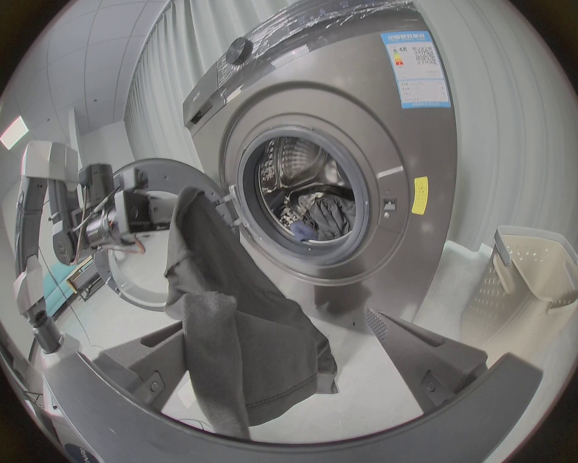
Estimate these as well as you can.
Query: Which would the camera see as farther away: the spot at pixel (276, 177) or the spot at pixel (337, 93)?
Result: the spot at pixel (276, 177)
Query: Compared to the spot at pixel (368, 100), how much farther from the lens is the spot at pixel (354, 274)?
Result: 0.182 m
Query: Could you estimate how far the spot at pixel (414, 220) is from the camera?
Result: 0.205 m
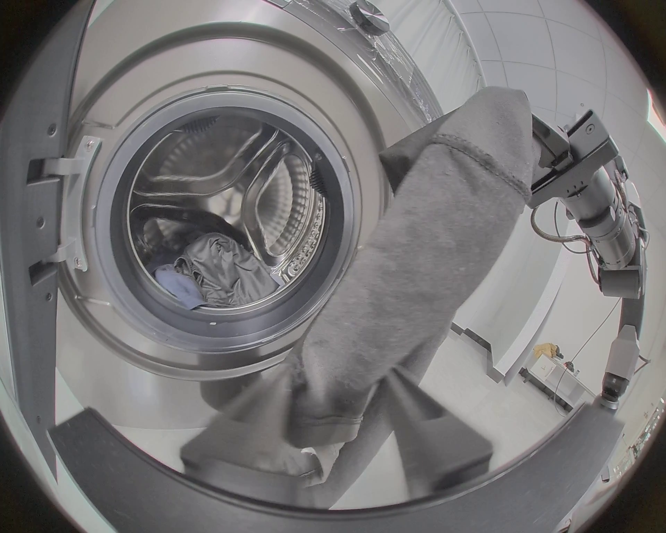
Query: Which would the camera see as farther away: the spot at pixel (298, 106) or the spot at pixel (235, 232)?
Result: the spot at pixel (235, 232)
Query: Compared to the spot at pixel (211, 124), how much farther from the lens is the spot at pixel (243, 142)?
Result: 0.202 m
Query: Could you estimate how far the spot at pixel (265, 311) is from the camera?
Result: 0.309 m
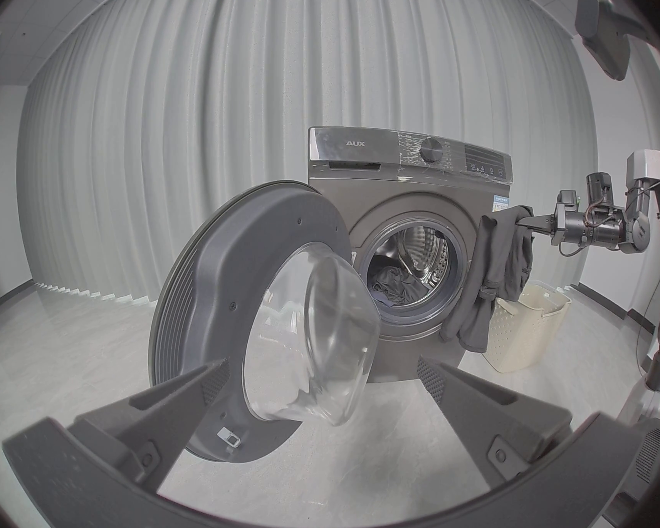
Query: Which would the camera see as farther away: the spot at pixel (249, 422) or the spot at pixel (404, 406)?
Result: the spot at pixel (404, 406)
Query: Could you estimate how far the spot at pixel (270, 131) is from the camera?
Result: 0.832 m
